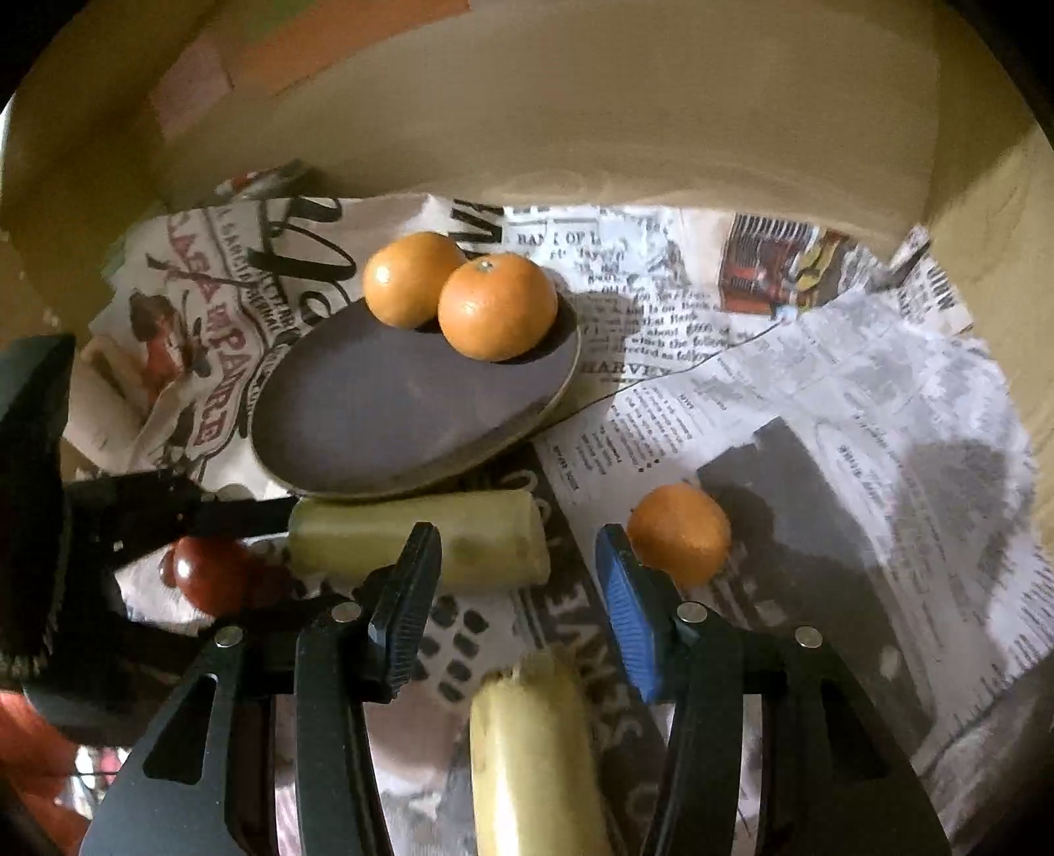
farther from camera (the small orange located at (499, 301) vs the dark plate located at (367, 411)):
dark plate
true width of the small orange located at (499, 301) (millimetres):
60
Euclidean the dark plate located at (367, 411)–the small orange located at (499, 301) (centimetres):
9.6
